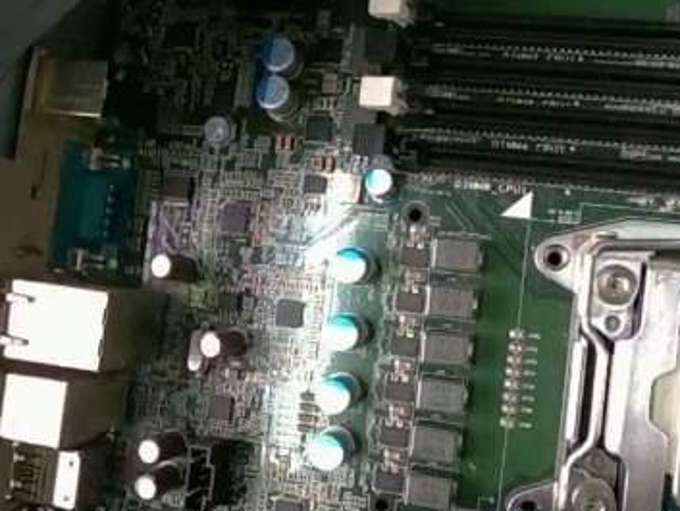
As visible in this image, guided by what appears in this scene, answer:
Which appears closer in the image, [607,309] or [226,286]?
[607,309]

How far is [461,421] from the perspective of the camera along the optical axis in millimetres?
169

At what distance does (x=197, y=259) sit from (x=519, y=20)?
0.304 feet

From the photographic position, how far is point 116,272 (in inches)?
7.34

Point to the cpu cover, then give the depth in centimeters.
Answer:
(636, 415), 15.4 centimeters

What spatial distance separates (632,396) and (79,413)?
0.383ft

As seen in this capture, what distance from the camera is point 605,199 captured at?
6.45 inches

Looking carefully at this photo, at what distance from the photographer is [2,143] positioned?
16.0 cm

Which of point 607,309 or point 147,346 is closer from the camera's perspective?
point 607,309

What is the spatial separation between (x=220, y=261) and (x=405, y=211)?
0.150 feet

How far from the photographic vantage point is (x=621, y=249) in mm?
161

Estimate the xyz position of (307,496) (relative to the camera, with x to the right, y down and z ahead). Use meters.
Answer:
(-0.007, 0.055, 0.176)

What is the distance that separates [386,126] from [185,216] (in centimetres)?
5.7

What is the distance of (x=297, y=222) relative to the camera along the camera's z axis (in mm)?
179

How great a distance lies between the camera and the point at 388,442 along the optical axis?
0.171 metres

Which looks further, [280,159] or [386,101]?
[280,159]

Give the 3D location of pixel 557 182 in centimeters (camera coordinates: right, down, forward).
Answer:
(4.8, -1.6, 16.6)

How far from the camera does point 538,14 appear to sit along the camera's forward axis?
0.553 ft
